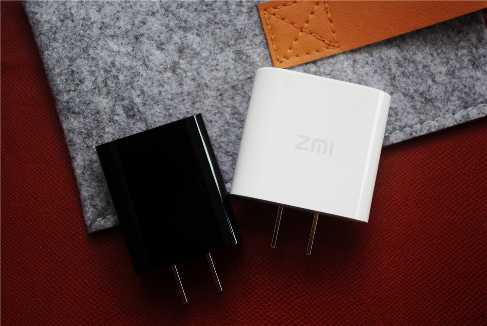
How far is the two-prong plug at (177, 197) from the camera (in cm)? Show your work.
Edges: (132, 134), (187, 302)
Actual size ≈ 6.2 cm
Size in the image = sqrt((187 - 132)^2 + (302 - 134)^2) = 177 px
Focal length ≈ 1110 px
Distance from the camera = focal length * actual size / size in the image = 1110 * 6.2 / 177 = 38.9 cm
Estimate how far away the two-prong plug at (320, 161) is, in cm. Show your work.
Edges: (306, 73), (272, 247)
Actual size ≈ 6.2 cm
Size in the image = sqrt((306 - 272)^2 + (247 - 73)^2) = 177 px
Distance from the camera = focal length * actual size / size in the image = 1110 * 6.2 / 177 = 38.9 cm
